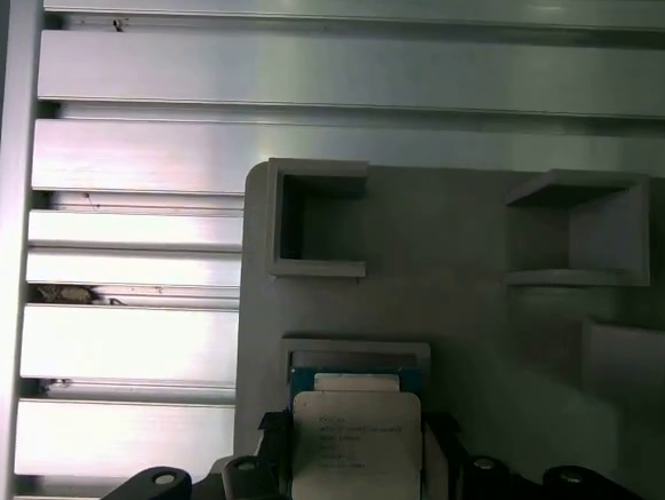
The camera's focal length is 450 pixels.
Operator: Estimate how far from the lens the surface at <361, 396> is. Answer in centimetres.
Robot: 14.6 cm.
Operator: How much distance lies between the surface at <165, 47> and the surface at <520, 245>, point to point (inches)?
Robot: 6.9 in.
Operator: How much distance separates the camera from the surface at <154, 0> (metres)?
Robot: 0.199 m.
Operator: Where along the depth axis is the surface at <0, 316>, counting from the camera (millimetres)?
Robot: 189 mm.
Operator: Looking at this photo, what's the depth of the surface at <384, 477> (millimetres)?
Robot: 143 mm.
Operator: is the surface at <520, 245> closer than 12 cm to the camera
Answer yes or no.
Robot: No.
